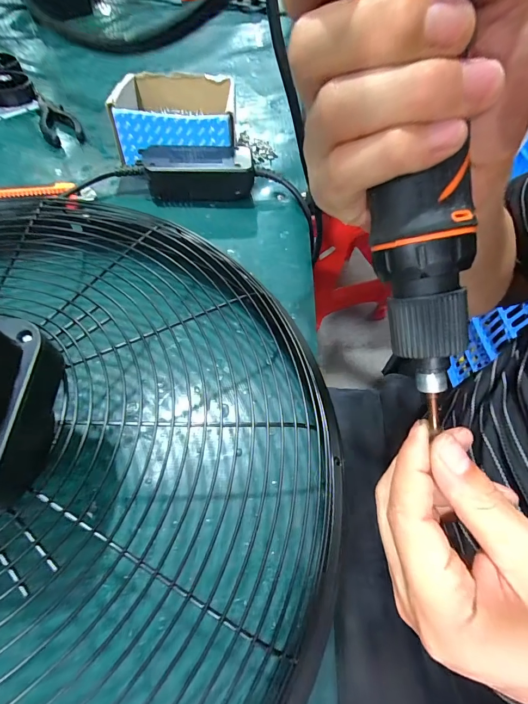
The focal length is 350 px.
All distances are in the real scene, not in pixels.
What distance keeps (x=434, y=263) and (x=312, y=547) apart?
0.613 feet

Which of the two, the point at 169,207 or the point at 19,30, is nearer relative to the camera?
the point at 169,207

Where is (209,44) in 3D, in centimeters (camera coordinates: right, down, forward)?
(-10.8, -61.5, 69.3)

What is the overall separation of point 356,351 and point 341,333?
0.089m

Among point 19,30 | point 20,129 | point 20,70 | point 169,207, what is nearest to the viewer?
point 169,207

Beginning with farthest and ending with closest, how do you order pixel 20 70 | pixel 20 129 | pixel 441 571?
pixel 20 70 → pixel 20 129 → pixel 441 571

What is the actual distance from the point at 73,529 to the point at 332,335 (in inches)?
43.43

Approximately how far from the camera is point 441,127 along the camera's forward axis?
11.4 centimetres

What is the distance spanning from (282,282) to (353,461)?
22.8 cm

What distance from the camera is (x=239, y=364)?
11.77 inches

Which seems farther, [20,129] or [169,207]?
[20,129]

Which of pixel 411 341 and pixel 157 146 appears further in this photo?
pixel 157 146

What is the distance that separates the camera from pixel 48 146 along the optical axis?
441 mm

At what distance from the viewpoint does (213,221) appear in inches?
15.13

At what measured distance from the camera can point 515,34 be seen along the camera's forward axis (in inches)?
4.86

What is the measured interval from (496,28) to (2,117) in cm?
60.0

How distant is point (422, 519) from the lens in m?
0.151

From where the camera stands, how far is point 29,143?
0.447 metres

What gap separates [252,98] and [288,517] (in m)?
0.621

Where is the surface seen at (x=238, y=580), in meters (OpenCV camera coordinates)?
(-0.016, 0.140, 0.213)

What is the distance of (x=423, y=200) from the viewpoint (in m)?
0.130

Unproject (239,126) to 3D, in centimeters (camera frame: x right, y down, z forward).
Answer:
(-3.5, -31.9, 49.1)

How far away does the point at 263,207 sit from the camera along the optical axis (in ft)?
1.312
